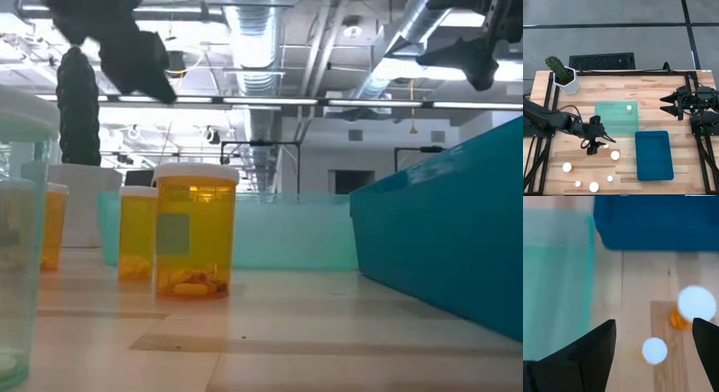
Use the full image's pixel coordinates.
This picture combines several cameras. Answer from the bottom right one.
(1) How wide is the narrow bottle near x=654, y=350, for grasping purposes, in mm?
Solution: Something like 26 millimeters.
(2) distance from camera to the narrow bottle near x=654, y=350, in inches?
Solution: Close to 7.1 inches.
